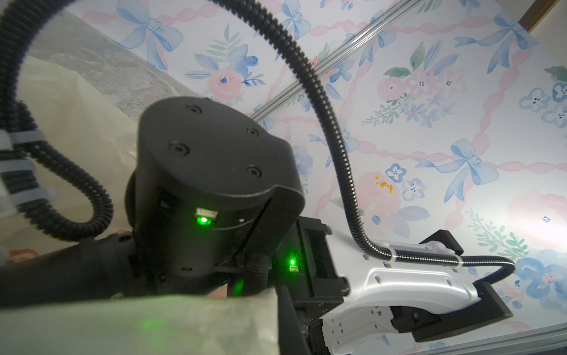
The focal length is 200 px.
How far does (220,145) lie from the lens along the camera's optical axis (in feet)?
0.24

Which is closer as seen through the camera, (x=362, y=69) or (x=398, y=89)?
(x=398, y=89)

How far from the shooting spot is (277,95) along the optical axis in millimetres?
895

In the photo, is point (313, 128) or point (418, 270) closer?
point (418, 270)

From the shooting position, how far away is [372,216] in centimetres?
72.4

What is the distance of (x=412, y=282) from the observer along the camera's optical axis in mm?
171

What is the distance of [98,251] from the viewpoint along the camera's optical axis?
95mm

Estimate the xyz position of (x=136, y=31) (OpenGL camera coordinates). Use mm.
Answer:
(-345, 343, -481)

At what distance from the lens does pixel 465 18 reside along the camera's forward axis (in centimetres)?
65.8

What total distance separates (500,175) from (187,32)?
967mm

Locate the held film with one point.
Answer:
(137, 325)

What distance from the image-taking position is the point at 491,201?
588mm

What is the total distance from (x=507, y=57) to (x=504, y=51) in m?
0.02

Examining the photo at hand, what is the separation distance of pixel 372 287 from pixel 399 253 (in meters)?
0.04

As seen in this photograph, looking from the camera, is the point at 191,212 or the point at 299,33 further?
the point at 299,33

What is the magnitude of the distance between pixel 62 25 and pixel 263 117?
66.2cm

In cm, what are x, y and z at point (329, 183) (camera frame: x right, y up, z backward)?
(20.3, -0.5, -80.2)

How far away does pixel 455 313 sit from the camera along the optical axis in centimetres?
23.5
